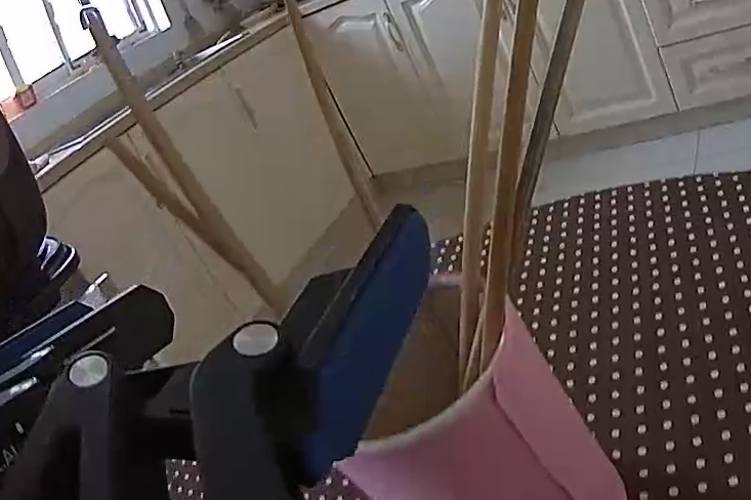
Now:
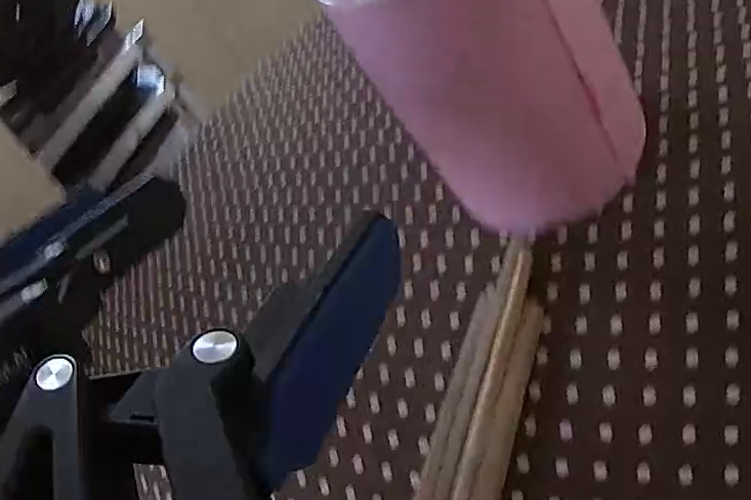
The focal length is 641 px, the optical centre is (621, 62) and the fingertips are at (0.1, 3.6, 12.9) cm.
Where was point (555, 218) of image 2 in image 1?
out of view
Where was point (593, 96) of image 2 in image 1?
[573, 498]
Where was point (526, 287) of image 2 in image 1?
out of view
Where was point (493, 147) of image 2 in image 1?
out of view
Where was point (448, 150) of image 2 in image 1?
out of view
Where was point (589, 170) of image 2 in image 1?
out of view
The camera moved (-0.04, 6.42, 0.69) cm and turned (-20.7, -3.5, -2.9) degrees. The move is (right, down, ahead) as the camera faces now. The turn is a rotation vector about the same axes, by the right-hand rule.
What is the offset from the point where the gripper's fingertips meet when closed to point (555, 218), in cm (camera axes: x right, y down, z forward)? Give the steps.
In image 1: out of view, so can't triangulate
Estimated depth ≈ 23.3 cm
Right of the camera = (x - centre x) · depth / focal length = (555 - 621) · 23.3 / 641 = -2.4 cm
Down from the camera = (y - centre y) · depth / focal length = (218 - 62) · 23.3 / 641 = 5.7 cm
From the fingertips = (right, down, depth) - fingertips = (-2.4, 5.7, 23.3) - (0.1, 3.6, 12.9) = (-2.5, 2.1, 10.4) cm
Between the fingers? no
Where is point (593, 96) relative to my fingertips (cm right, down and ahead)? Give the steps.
In image 1: (573, 498)
Lens distortion: too large to triangulate
Estimated depth ≈ 21.4 cm
Right of the camera = (x - centre x) · depth / focal length = (593 - 621) · 21.4 / 641 = -0.9 cm
Down from the camera = (y - centre y) · depth / focal length = (96 - 62) · 21.4 / 641 = 1.1 cm
From the fingertips = (right, down, depth) - fingertips = (-0.9, 1.1, 21.4) - (0.1, 3.6, 12.9) = (-1.0, -2.5, 8.5) cm
Between the fingers? no
